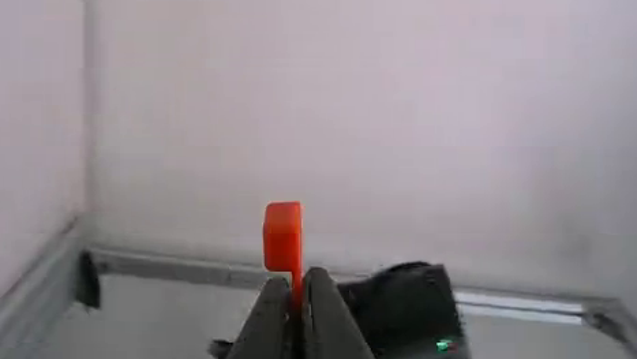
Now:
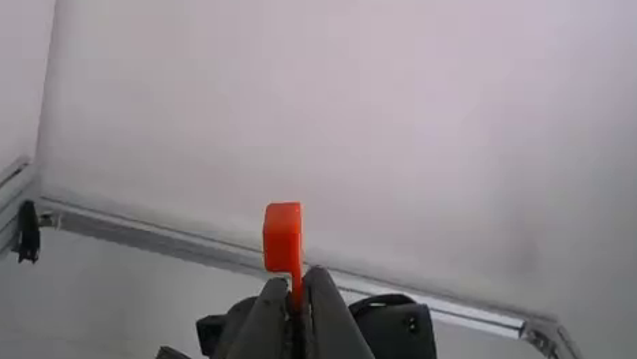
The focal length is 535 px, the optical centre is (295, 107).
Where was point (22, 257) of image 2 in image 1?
[88, 306]
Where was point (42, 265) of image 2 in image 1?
[107, 312]
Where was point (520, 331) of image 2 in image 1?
[582, 316]
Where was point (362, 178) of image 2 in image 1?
[398, 185]
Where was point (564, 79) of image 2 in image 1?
[582, 60]
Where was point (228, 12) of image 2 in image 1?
[245, 46]
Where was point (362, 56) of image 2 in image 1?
[379, 68]
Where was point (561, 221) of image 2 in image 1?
[605, 201]
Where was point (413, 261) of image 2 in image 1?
[462, 260]
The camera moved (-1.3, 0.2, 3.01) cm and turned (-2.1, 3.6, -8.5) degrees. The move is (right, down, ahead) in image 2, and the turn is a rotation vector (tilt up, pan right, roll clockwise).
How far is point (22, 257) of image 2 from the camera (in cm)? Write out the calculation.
In image 1: (88, 306)
Lens distortion: small
Corrected for the turn = (88, 306) rotated by (2.1, -3.6, 8.5) degrees = (25, 254)
Disparity in x = 25 − 22 = 3 px, too small to triangulate
Depth ≈ 85.1 cm
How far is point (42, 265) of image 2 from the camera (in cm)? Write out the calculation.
In image 1: (107, 312)
Lens distortion: small
Corrected for the turn = (107, 312) rotated by (2.1, -3.6, 8.5) degrees = (44, 262)
Disparity in y = 262 − 265 = -3 px, too small to triangulate
Depth ≈ 101.8 cm
